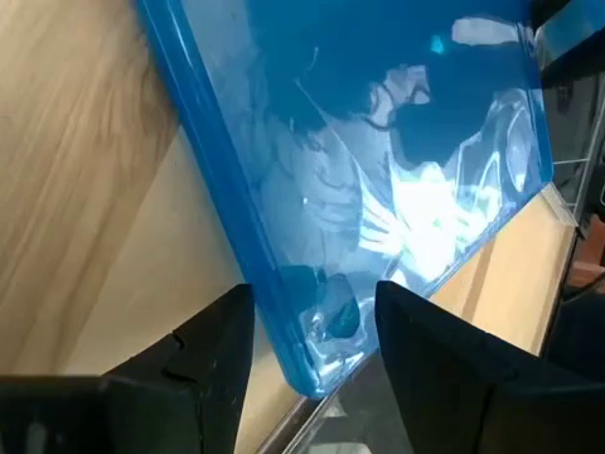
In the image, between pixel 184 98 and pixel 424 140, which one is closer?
pixel 184 98

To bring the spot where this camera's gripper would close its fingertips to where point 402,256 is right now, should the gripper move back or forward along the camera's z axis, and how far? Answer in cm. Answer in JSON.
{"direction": "forward", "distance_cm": 2.9}

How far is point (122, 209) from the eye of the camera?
9.3 cm

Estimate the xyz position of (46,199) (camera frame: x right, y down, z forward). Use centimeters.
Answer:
(-5.3, -0.6, 8.1)

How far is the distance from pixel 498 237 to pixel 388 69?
5.76 inches

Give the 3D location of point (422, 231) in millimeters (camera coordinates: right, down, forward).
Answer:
(42, 2, 146)

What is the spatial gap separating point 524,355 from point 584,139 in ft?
1.007

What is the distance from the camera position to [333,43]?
116 millimetres

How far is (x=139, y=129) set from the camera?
3.66 inches

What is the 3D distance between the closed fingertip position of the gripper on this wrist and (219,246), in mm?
31

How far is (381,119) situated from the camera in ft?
0.426

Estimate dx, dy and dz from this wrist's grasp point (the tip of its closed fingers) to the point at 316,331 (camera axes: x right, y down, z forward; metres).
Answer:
(0.000, 0.009, 0.005)

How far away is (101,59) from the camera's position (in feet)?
0.281

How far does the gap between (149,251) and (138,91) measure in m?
0.038

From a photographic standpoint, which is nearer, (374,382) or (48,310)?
(48,310)

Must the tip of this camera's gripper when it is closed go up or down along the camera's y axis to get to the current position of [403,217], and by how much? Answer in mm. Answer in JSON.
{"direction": "up", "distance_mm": 23}

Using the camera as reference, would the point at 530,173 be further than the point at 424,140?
Yes

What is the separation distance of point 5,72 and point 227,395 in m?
0.074

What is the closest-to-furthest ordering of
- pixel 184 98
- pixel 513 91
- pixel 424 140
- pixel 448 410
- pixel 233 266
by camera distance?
pixel 448 410 < pixel 184 98 < pixel 233 266 < pixel 424 140 < pixel 513 91

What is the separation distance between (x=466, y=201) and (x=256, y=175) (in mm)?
95

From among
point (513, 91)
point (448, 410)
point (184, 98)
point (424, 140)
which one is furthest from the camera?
point (513, 91)

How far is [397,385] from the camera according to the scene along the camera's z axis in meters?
0.091

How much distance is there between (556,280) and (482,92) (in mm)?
219

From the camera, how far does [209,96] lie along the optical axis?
93 millimetres

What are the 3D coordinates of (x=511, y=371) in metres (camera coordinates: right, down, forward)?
(0.031, 0.022, 0.062)

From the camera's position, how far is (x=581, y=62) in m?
0.187

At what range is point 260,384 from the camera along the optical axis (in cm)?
12.9
